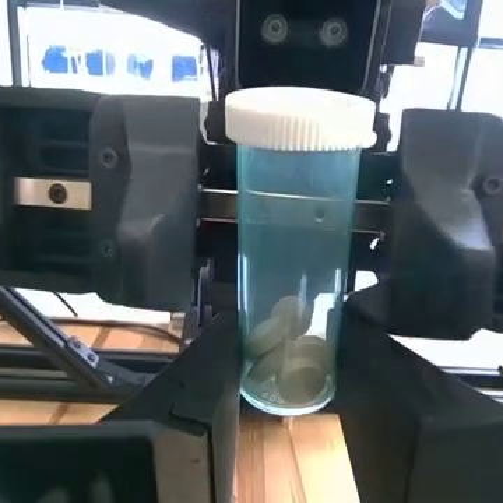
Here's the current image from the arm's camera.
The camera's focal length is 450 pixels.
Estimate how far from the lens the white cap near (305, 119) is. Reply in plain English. It's 3.0 inches away.
